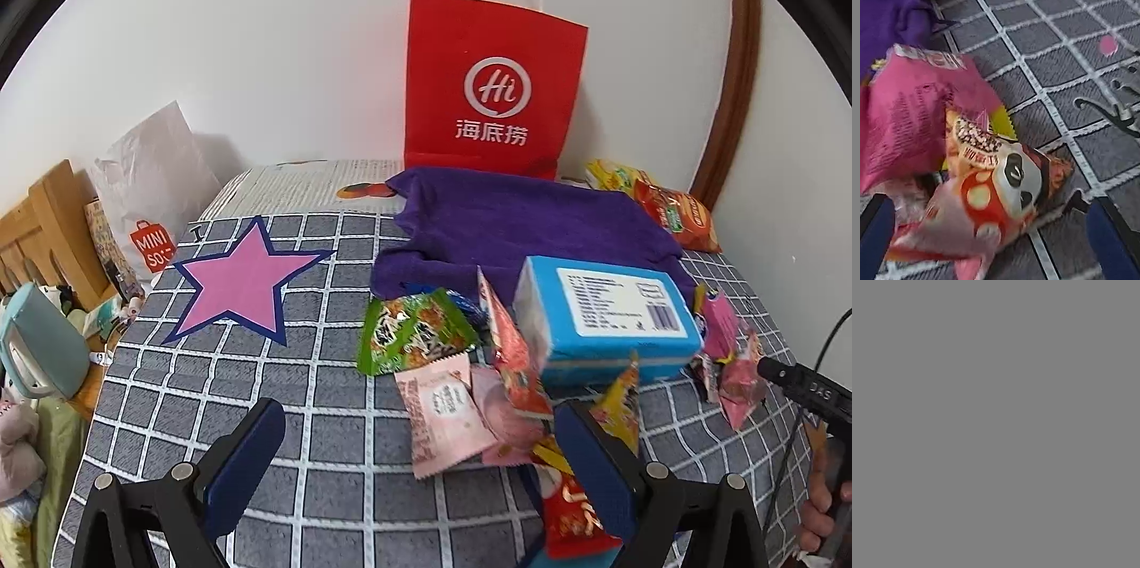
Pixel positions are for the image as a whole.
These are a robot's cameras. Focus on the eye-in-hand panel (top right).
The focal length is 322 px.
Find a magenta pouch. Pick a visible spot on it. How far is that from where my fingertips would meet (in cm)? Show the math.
Where the fingertips would meet: at (993, 203), depth ≈ 12.9 cm
Magenta pouch: at (905, 120), depth ≈ 15.8 cm
Ahead = object depth − fingertip depth = 15.8 − 12.9 = 2.9 cm
Right of the fingertips ≈ -4.4 cm
Down from the fingertips ≈ -3.4 cm
Distance = √(ahead² + right² + down²) = √(2.9² + (-4.4)² + (-3.4)²) = 6.3 cm
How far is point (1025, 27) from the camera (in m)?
0.264
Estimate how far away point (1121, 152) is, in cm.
17.8
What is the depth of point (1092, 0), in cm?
27.6
